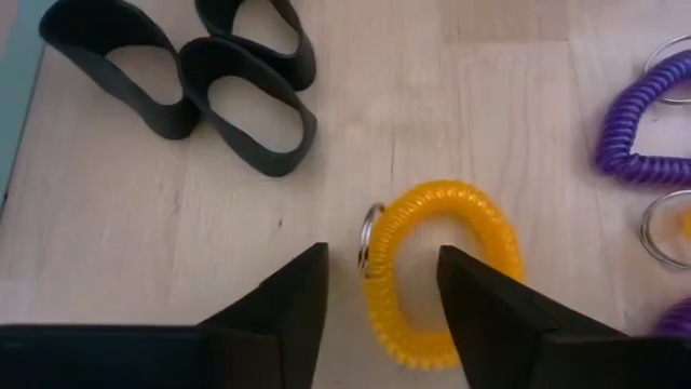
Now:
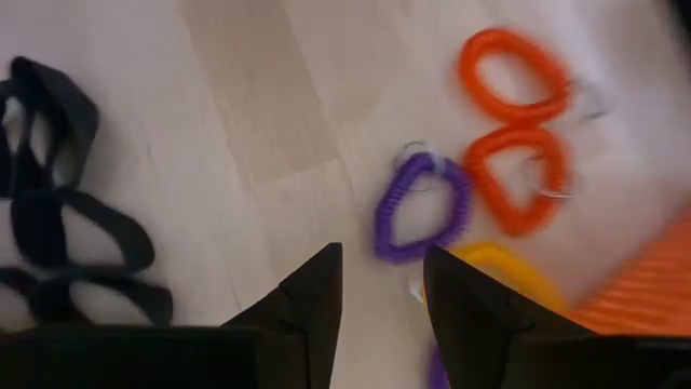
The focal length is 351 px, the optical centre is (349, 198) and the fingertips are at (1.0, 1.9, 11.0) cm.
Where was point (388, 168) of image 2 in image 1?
[629, 71]
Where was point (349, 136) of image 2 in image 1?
[586, 27]
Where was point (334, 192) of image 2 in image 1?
[552, 80]
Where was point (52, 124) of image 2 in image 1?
out of view
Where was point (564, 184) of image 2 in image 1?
out of view
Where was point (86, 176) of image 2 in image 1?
out of view
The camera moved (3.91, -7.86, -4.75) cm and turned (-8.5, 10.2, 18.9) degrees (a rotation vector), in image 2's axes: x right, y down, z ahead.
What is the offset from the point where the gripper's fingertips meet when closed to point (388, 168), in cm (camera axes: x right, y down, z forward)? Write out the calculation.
In image 1: (629, 71)
Lens distortion: small
Without the rotation = (629, 71) rotated by (8.5, -10.2, -18.9) degrees = (497, -48)
Disparity in y = -48 - 168 = -216 px
Pixels from centre = -48 - 198 = -246 px
Depth = (focal length × move down - pixels from centre × move ahead) / disparity = (351 × (-7.86) - (-246) × (-4.75)) / (-216) = (-2758.86 - 1168.5) / (-216) = -3927.36 / (-216) = 18.2 cm
Right of the camera = (x - centre x) × depth / focal length = (388 - 349) × 18.2 / 351 = 2.0 cm
Down from the camera = (y - centre y) × depth / focal length = (168 - 198) × 18.2 / 351 = -1.6 cm
Offset = (right, down, depth) - fingertips = (2.0, -1.6, 18.2) - (1.0, 1.9, 11.0) = (1.0, -3.5, 7.2) cm
Between the fingers? no
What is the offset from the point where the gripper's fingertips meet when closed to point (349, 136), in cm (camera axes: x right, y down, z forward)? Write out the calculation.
In image 1: (586, 27)
Lens distortion: small
Without the rotation = (586, 27) rotated by (8.5, -10.2, -18.9) degrees = (449, -85)
Disparity in y = -85 - 136 = -221 px
Pixels from centre = -85 - 198 = -283 px
Depth = (focal length × move down - pixels from centre × move ahead) / disparity = (351 × (-7.86) - (-283) × (-4.75)) / (-221) = (-2758.86 - 1344.25) / (-221) = -4103.11 / (-221) = 18.6 cm
Right of the camera = (x - centre x) × depth / focal length = (349 - 349) × 18.6 / 351 = 0.0 cm
Down from the camera = (y - centre y) × depth / focal length = (136 - 198) × 18.6 / 351 = -3.3 cm
Offset = (right, down, depth) - fingertips = (0.0, -3.3, 18.6) - (1.0, 1.9, 11.0) = (-1.0, -5.2, 7.6) cm
Between the fingers? no
